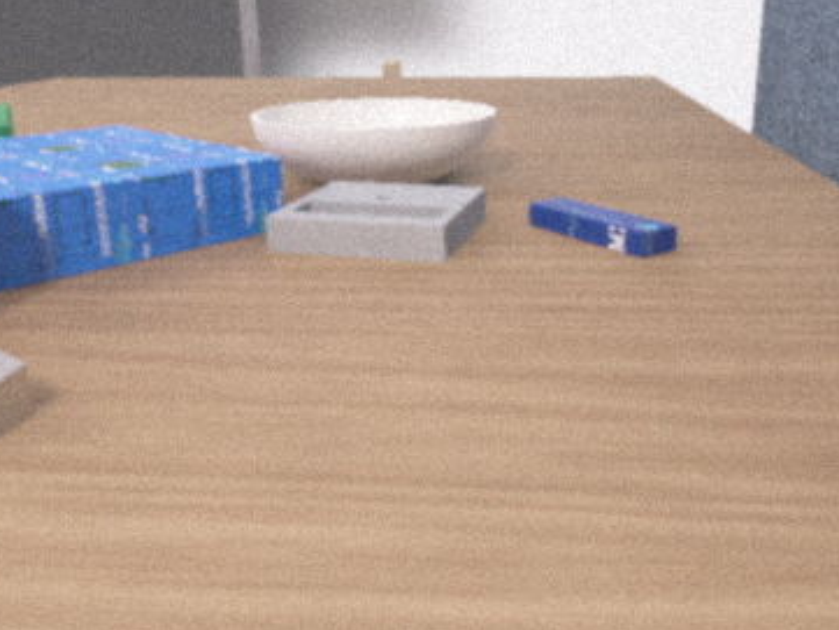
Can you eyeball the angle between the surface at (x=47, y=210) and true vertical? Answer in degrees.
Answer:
0°
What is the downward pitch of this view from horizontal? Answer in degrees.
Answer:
20°
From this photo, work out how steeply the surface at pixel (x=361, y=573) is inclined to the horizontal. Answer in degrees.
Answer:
0°
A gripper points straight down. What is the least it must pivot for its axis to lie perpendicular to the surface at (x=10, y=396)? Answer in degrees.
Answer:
90°
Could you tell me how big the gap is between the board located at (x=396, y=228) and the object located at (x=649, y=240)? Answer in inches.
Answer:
0.9 inches
